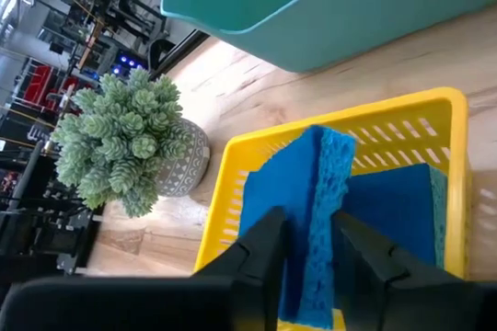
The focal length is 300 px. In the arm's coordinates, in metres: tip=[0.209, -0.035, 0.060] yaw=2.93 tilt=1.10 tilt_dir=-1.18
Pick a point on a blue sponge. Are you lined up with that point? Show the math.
Blue sponge: pixel (297, 183)
Spot straight below the gripper: (411, 248)
Gap right in the image ~ 0.006 m (as if seen from straight overhead; perspective puts the point's pixel left of the landing spot)
Gap up in the image ~ 0.010 m
Image right, in the arm's axes = (cos(yaw), sin(yaw)) = (cos(2.93), sin(2.93)) = (-0.978, 0.210)
Image up, in the arm's axes = (-sin(yaw), cos(yaw)) = (-0.210, -0.978)
Move = gap right * image right + gap up * image up = 0.006 * (-0.978, 0.210) + 0.010 * (-0.210, -0.978) = (-0.008, -0.009) m
Target = tip + move = (0.209, -0.035) + (-0.008, -0.009) = (0.201, -0.044) m
Distance to move = sqrt((-0.008)**2 + (-0.009)**2) = 0.012 m
Lined up (within 0.02 m)? 0.012 < 0.02, so yes
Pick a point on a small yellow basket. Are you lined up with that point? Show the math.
Small yellow basket: pixel (408, 129)
Spot straight below the gripper: (411, 248)
Gap right in the image ~ 0.028 m
Gap up in the image ~ 0.042 m
Image right, in the arm's axes = (cos(yaw), sin(yaw)) = (cos(2.93), sin(2.93)) = (-0.978, 0.210)
Image up, in the arm's axes = (-sin(yaw), cos(yaw)) = (-0.210, -0.978)
Move = gap right * image right + gap up * image up = 0.028 * (-0.978, 0.210) + 0.042 * (-0.210, -0.978) = (-0.036, -0.035) m
Target = tip + move = (0.209, -0.035) + (-0.036, -0.035) = (0.173, -0.070) m
Distance to move = sqrt((-0.036)**2 + (-0.035)**2) = 0.050 m
Lined up (within 0.02 m)? 0.050 >= 0.02, so no
